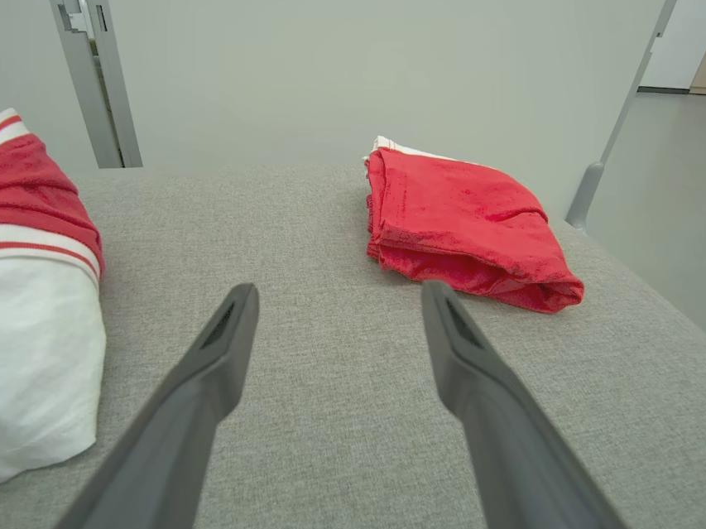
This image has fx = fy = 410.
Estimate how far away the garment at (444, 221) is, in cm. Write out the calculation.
True size ≈ 13.9 cm
Endpoints: (367, 199), (562, 255)
Size in pixels = √((562 − 367)² + (255 − 199)²) = 203 px
Distance from the camera = focal length × true size / size in pixels = 410 × 13.9 / 203 = 28.1 cm
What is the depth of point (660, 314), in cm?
29.3
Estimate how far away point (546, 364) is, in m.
0.242
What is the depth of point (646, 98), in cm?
327.4
